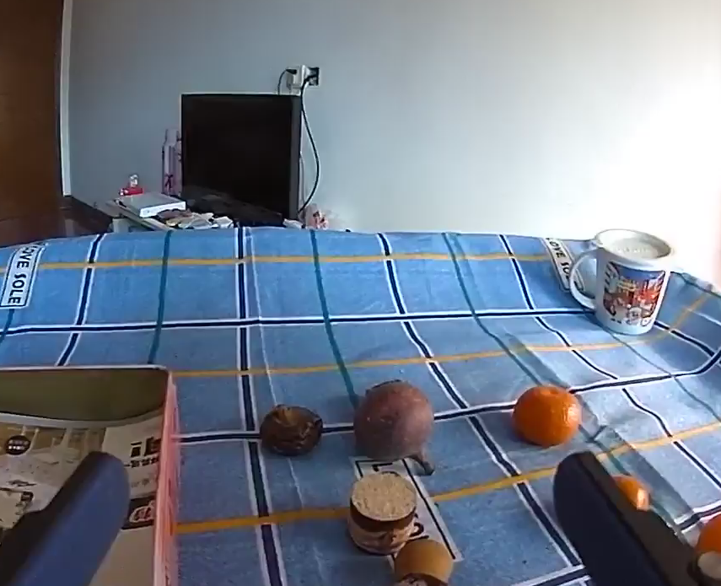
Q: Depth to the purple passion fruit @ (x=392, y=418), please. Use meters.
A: 0.29 meters
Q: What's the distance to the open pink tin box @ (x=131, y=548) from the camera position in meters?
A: 0.21 meters
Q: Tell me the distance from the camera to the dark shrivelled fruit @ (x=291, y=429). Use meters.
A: 0.30 meters
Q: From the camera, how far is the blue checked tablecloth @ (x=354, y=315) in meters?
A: 0.50 meters
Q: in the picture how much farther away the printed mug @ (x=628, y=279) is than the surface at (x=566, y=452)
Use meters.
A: 0.17 meters
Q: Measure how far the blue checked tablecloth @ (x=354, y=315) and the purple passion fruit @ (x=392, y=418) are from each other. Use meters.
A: 0.21 meters
